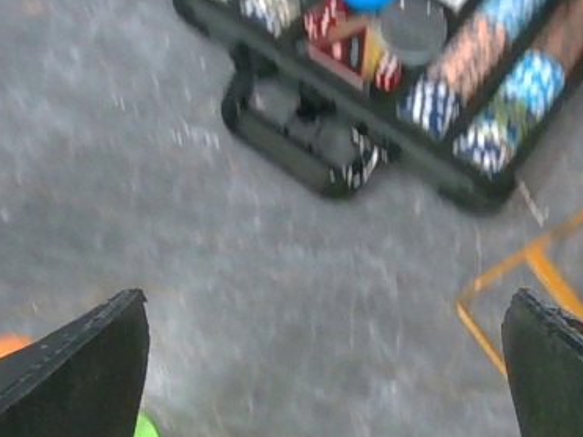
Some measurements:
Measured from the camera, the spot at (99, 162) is 57.3 centimeters away.
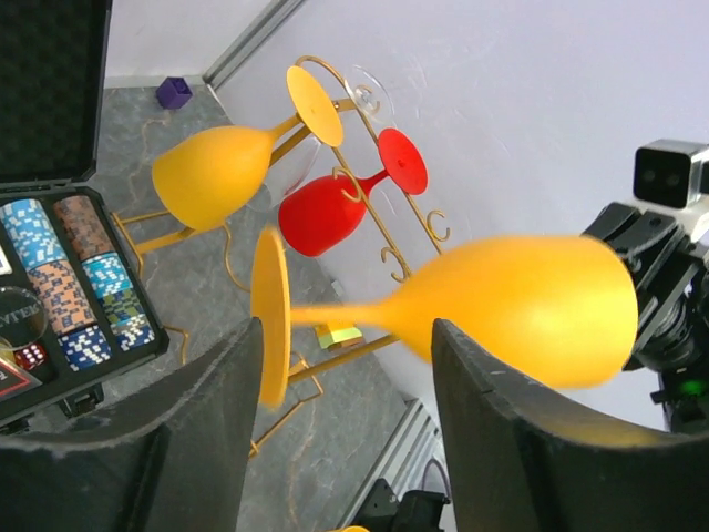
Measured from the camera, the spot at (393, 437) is 85.0 centimeters away.
